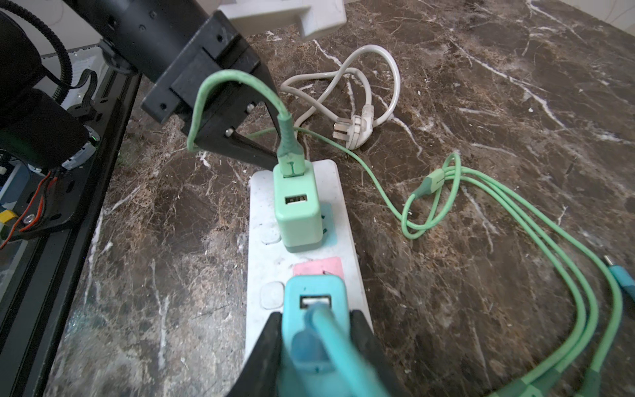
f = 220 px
camera to the spot at (150, 242) distance pls
Answer in centimetres. Number only.
20.9
Next: the spot at (56, 261) or the spot at (310, 334), which is closer to the camera?
spot at (310, 334)
What's the distance to the spot at (460, 358) from the camera position in centimetres? Number only.
14.5
